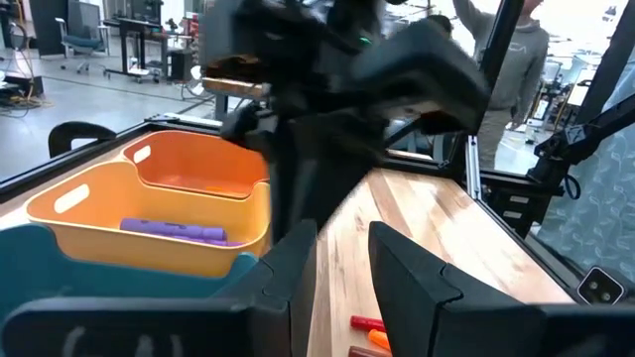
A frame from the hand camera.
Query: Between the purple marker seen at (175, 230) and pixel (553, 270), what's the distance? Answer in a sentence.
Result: The vector from the purple marker seen at (175, 230) to pixel (553, 270) has a length of 52.3 cm.
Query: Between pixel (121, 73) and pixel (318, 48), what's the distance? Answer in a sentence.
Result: The vector from pixel (121, 73) to pixel (318, 48) has a length of 517.9 cm.
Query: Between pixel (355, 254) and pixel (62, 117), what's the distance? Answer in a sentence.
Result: The vector from pixel (355, 254) to pixel (62, 117) has a length of 346.9 cm.
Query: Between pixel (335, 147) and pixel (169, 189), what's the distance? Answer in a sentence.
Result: The vector from pixel (335, 147) to pixel (169, 189) has a length of 28.7 cm.
